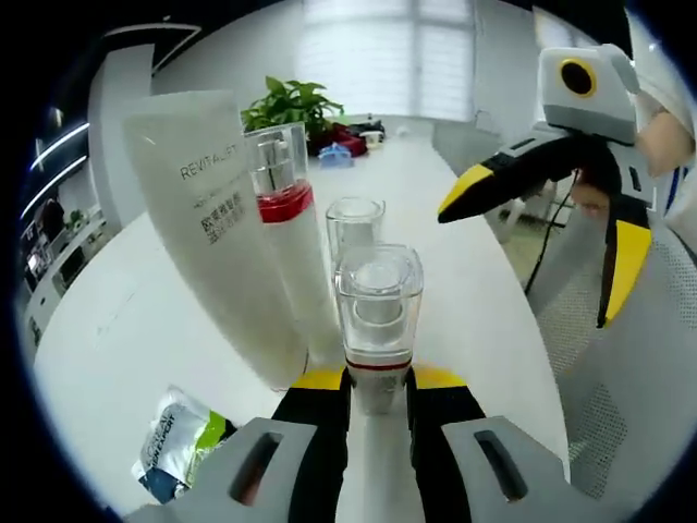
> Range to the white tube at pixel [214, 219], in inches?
2.4 inches.
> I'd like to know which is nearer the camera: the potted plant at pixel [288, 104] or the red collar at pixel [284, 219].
The red collar.
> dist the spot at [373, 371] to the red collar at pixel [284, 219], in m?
0.083 metres.
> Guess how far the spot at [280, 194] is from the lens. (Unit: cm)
10.8 centimetres.
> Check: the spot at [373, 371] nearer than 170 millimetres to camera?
Yes.
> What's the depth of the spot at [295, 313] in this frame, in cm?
13.8 centimetres.
